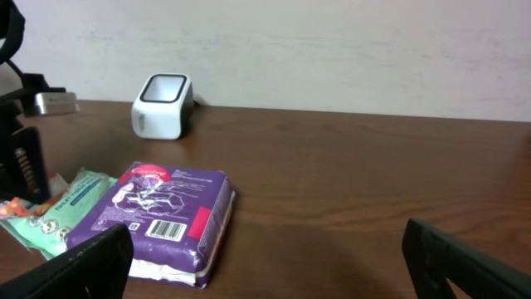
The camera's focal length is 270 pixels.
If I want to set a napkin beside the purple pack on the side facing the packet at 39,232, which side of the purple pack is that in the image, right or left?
Left
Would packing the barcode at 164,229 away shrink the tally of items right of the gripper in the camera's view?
No
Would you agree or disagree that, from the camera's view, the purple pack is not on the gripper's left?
Disagree
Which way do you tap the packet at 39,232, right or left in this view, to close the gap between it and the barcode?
Right
